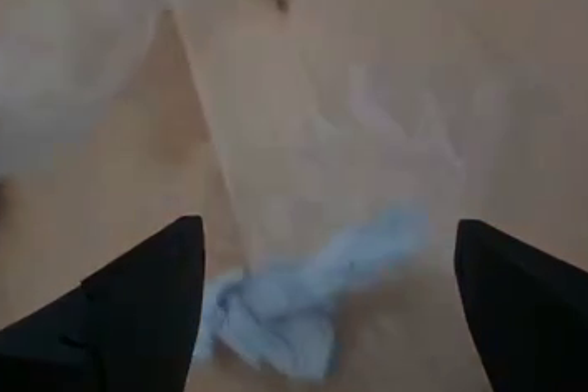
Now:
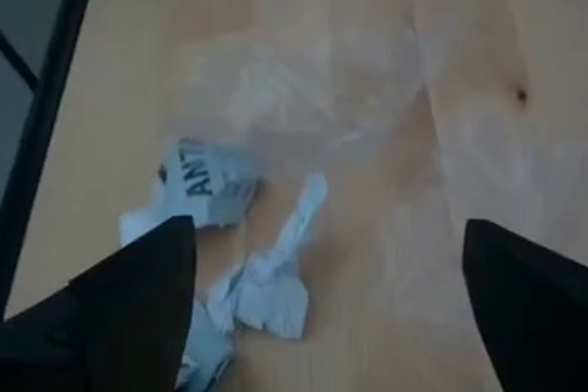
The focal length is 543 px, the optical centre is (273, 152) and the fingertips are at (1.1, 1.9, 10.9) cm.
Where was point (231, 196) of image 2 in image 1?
out of view
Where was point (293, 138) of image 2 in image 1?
[25, 125]
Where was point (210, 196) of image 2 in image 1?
out of view
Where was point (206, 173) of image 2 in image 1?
out of view
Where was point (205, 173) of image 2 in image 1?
out of view
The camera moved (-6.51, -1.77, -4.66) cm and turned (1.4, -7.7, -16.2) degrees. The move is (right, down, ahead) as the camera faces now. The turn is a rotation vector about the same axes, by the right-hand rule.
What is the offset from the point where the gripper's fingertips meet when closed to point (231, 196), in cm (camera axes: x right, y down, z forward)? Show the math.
Match in image 1: out of view, so can't triangulate
Estimated depth ~ 23.0 cm
Right of the camera = (x - centre x) * depth / focal length = (231 - 273) * 23.0 / 543 = -1.8 cm
Down from the camera = (y - centre y) * depth / focal length = (196 - 152) * 23.0 / 543 = 1.9 cm
From the fingertips = (right, down, depth) - fingertips = (-1.8, 1.9, 23.0) - (1.1, 1.9, 10.9) = (-2.9, 0.0, 12.1) cm
Between the fingers? no
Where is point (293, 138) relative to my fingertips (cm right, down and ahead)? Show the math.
Match in image 1: (25, 125)
Lens distortion: small
Without the rotation = (25, 125) rotated by (-1.4, 7.7, 16.2) degrees = (122, 84)
Parallax in x = 122 - 293 = -171 px
Pixels from centre = 122 - 273 = -151 px
Depth = (focal length * move right - pixels from centre * move ahead) / parallax = (543 * (-6.51) - (-151) * (-4.66)) / (-171) = (-3534.93 - 703.66) / (-171) = -4238.59 / (-171) = 24.8 cm
Right of the camera = (x - centre x) * depth / focal length = (293 - 273) * 24.8 / 543 = 0.9 cm
Down from the camera = (y - centre y) * depth / focal length = (138 - 152) * 24.8 / 543 = -0.6 cm
From the fingertips = (right, down, depth) - fingertips = (0.9, -0.6, 24.8) - (1.1, 1.9, 10.9) = (-0.2, -2.5, 13.9) cm
Between the fingers? no
